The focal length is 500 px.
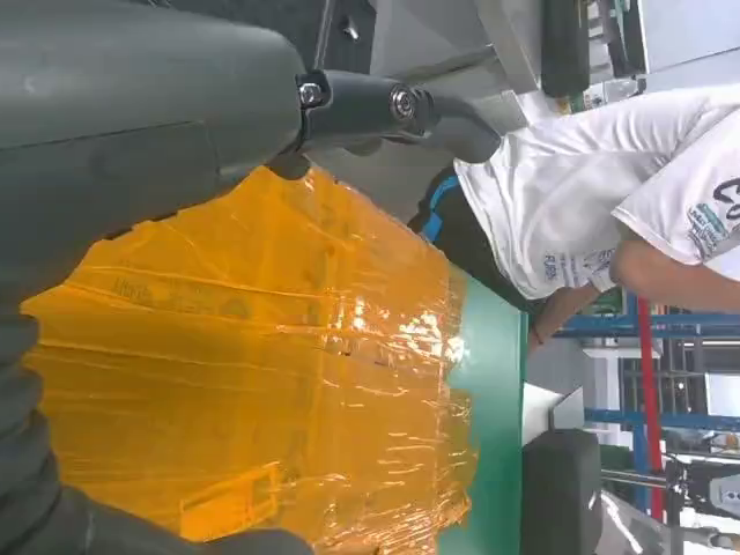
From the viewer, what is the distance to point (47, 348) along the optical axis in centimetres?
22.0

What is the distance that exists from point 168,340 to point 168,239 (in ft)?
0.18

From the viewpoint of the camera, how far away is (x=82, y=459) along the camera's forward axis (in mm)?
229

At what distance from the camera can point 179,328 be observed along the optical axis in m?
0.28

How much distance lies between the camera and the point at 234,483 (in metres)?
0.31

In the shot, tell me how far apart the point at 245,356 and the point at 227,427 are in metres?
0.04

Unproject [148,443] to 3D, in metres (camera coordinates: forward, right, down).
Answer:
(0.259, -0.115, 0.086)

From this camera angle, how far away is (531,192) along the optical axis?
0.87 m

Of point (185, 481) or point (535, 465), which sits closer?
point (185, 481)

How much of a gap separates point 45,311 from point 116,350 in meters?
0.04

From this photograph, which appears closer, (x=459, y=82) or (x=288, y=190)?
(x=288, y=190)

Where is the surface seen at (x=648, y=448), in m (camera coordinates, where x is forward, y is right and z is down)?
(2.246, 1.297, 0.796)

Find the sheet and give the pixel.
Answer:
(260, 383)

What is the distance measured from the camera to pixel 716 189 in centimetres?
67.1

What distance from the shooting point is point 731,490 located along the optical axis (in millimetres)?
2557

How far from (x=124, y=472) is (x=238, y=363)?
0.295 feet

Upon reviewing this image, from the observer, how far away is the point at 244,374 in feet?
1.05

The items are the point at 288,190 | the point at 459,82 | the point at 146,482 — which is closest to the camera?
the point at 146,482
